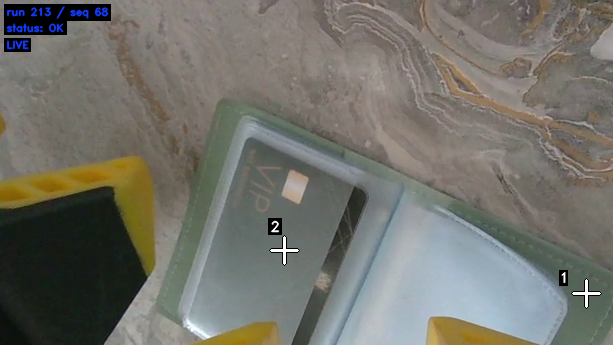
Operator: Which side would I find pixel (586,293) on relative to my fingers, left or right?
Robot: right
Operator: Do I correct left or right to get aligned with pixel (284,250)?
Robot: left
